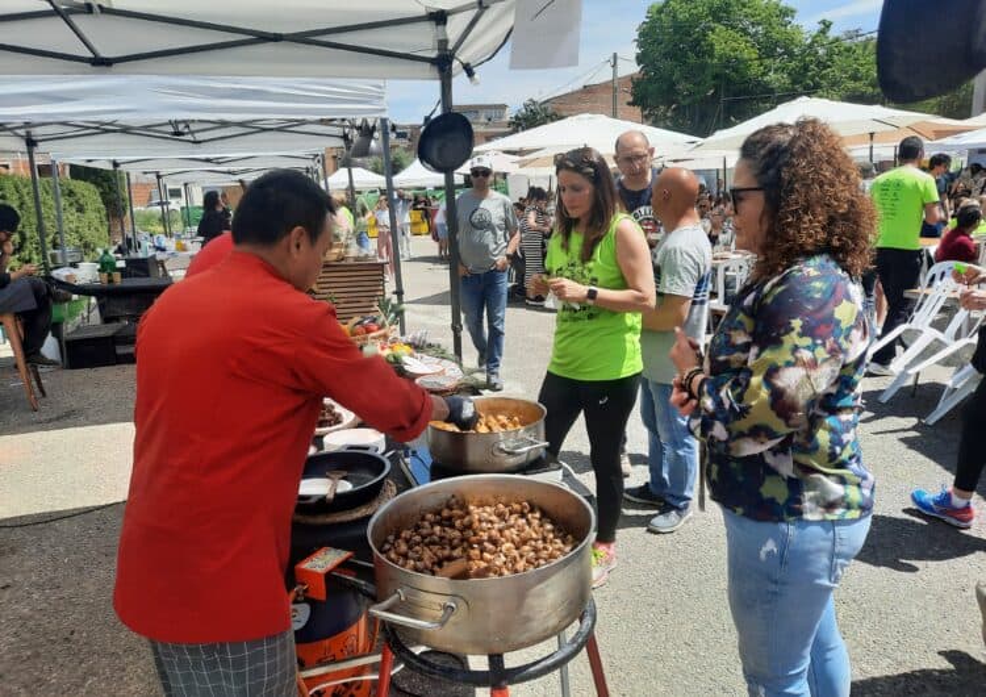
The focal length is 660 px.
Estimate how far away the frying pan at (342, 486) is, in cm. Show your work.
Edges: (299, 482), (387, 477)
Physical size ≈ 28.4 cm
Size in pixels = √((387 - 299)² + (482 - 477)²) = 88 px
Distance = focal length · physical size / size in pixels = 660 · 28.4 / 88 = 213.0 cm
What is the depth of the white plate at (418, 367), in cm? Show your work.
Edges: (401, 359), (438, 372)
Physical size ≈ 18.5 cm
Size in pixels = √((438 - 401)² + (372 - 359)²) = 39 px
Distance = focal length · physical size / size in pixels = 660 · 18.5 / 39 = 313.1 cm
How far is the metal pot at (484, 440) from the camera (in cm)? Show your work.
Edges: (425, 433), (545, 431)
Physical size ≈ 37.4 cm
Size in pixels = √((545 - 425)² + (433 - 431)²) = 120 px
Distance = focal length · physical size / size in pixels = 660 · 37.4 / 120 = 205.7 cm
